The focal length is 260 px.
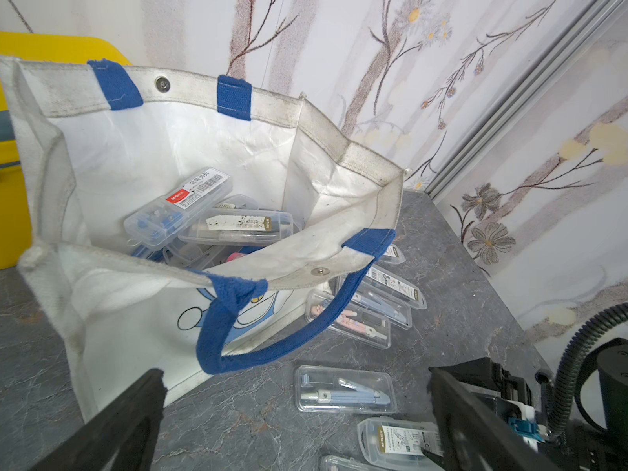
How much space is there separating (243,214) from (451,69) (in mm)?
544

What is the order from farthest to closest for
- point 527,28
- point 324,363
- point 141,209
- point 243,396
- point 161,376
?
point 527,28, point 324,363, point 243,396, point 141,209, point 161,376

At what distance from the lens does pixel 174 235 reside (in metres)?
0.255

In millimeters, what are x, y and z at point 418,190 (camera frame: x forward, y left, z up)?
(815, -312, 128)

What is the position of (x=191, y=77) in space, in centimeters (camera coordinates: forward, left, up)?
(26.7, 13.0, 15.6)

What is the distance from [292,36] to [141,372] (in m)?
0.468

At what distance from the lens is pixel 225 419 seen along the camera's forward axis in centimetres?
26.6

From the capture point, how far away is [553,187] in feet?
1.999

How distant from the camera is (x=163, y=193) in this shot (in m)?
0.276

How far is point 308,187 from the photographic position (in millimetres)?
311

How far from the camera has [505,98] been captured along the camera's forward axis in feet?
2.177

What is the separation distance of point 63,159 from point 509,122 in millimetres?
846

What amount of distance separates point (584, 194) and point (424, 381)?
50.1 centimetres

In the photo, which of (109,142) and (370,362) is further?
(370,362)

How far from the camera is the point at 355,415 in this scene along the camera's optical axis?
1.076 feet

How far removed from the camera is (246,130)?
29.2 centimetres

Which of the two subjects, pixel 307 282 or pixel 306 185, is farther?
pixel 306 185
